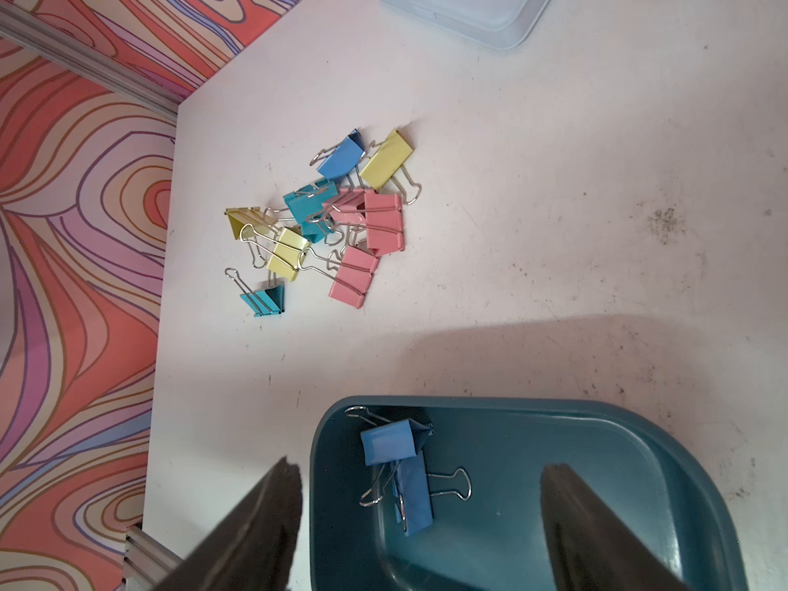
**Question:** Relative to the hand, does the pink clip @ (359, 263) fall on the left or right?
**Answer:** Easy: left.

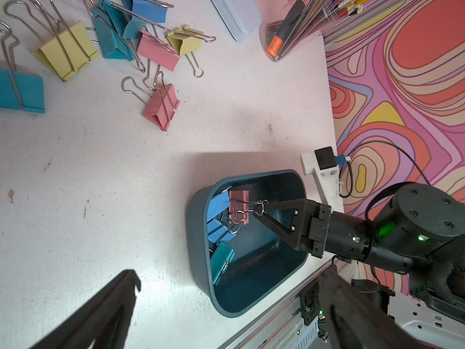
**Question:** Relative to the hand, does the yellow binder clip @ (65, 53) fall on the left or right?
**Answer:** Easy: left.

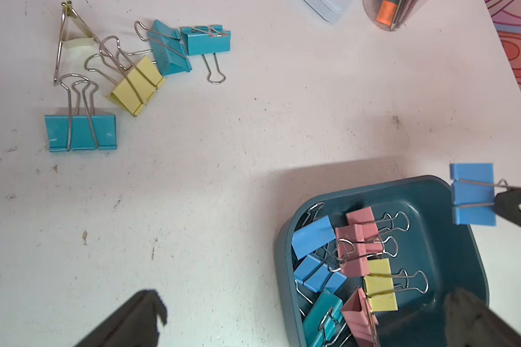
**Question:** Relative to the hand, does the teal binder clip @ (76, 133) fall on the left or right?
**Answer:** Easy: left.

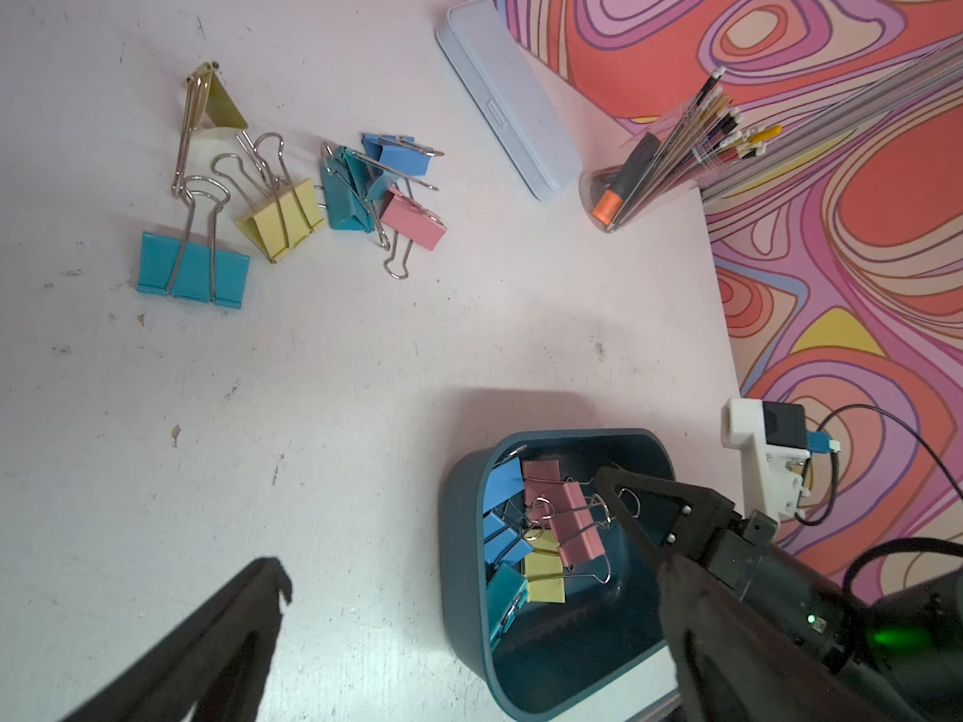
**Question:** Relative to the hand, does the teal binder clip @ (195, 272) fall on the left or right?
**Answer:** Easy: left.

